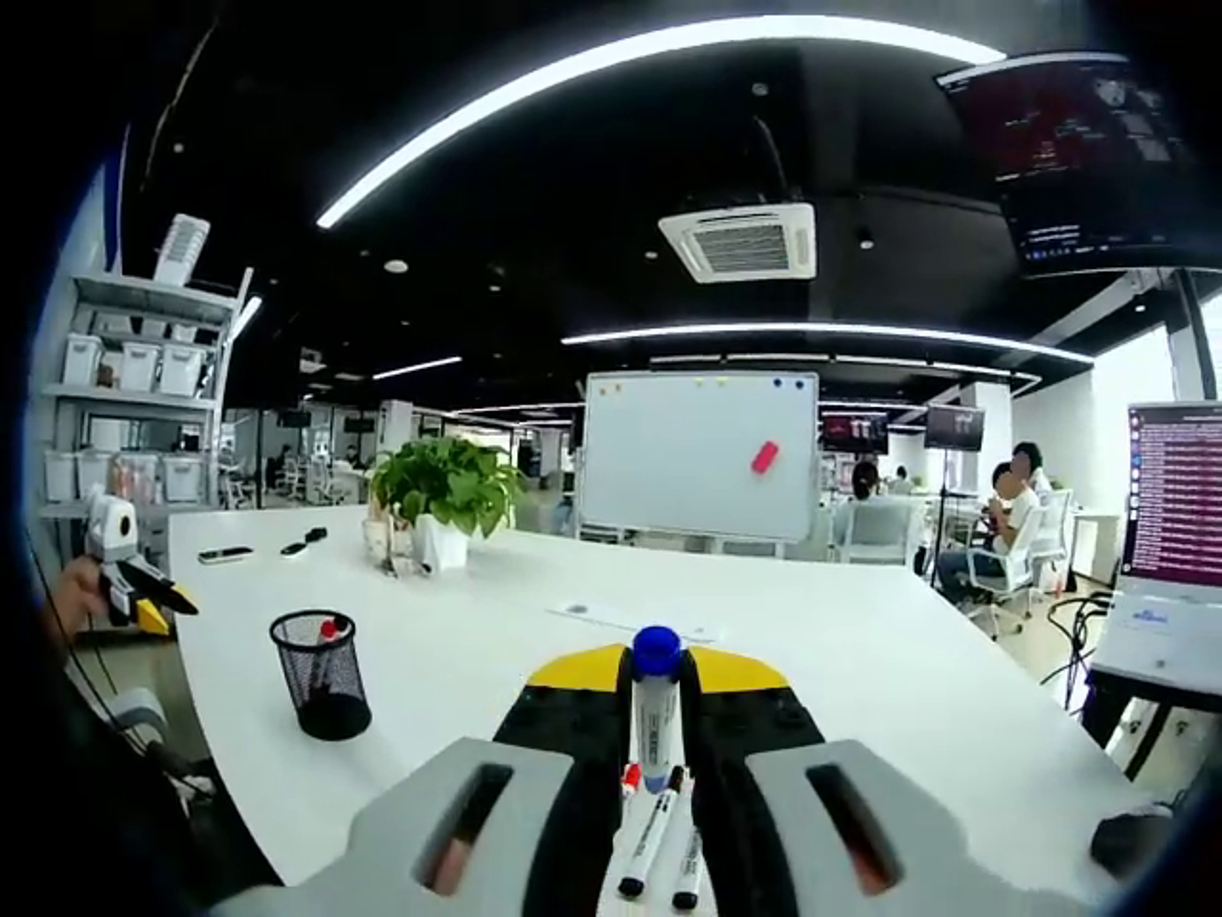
If a line-scan sensor read this frame column by column starting from the right edge, which would it capture first, the plant seen at 451,478 or the monitor seen at 951,428? -> the monitor
Between the claim that the plant seen at 451,478 is further left than the monitor seen at 951,428 and the claim that the monitor seen at 951,428 is further left than the plant seen at 451,478, which is correct, the second claim or the first claim? -> the first claim
If both sat the same distance from one lamp, which of the plant seen at 451,478 or the whiteboard seen at 673,438 would cast the larger shadow? -> the whiteboard
Held at the same distance in front of a wrist camera, which would block more of the view, the plant seen at 451,478 or the whiteboard seen at 673,438? -> the whiteboard
A puck slides from the pen holder seen at 325,679 horizontally toward the left border of the image. Will it go over the image's central vertical line? -> no
